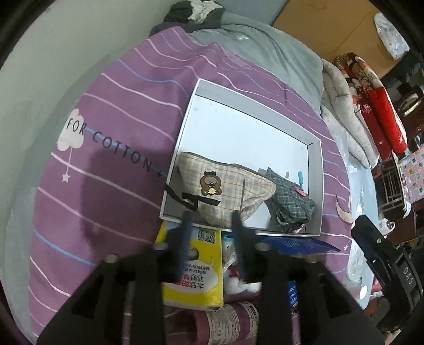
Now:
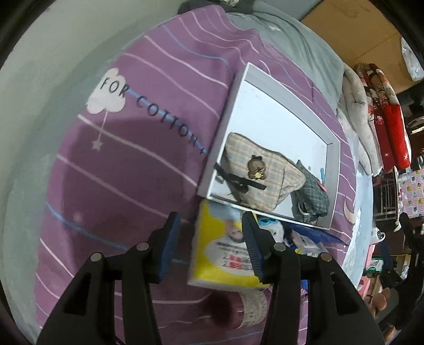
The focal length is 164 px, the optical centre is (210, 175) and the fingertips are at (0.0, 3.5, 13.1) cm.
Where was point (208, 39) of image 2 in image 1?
[164, 63]
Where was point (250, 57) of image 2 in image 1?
[206, 72]
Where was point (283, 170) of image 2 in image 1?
[242, 182]
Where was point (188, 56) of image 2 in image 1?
[141, 85]
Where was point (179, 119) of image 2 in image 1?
[130, 148]
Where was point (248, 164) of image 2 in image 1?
[200, 181]
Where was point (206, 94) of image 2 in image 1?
[158, 119]
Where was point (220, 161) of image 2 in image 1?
[169, 182]
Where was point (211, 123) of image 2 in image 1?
[165, 146]
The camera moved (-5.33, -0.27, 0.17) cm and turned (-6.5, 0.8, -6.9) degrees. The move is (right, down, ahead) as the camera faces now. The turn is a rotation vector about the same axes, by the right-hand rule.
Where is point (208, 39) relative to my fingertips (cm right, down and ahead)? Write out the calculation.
Same point in image 1: (164, 63)
Lens distortion: too large to triangulate
Depth: about 19.8 cm
Right of the camera: about -0.3 cm
Down from the camera: about -22.0 cm
From the fingertips = (right, down, depth) - fingertips = (-0.3, -22.0, 19.8) - (0.0, 3.5, 13.1) = (-0.3, -25.5, 6.7) cm
Is that point where the fingertips would close? no
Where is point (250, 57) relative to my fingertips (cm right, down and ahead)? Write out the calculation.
Same point in image 1: (206, 72)
Lens distortion: too large to triangulate
Depth: about 21.2 cm
Right of the camera: about 6.6 cm
Down from the camera: about -19.3 cm
From the fingertips = (right, down, depth) - fingertips = (6.6, -19.3, 21.2) - (0.0, 3.5, 13.1) = (6.6, -22.8, 8.1) cm
Is that point where the fingertips would close? no
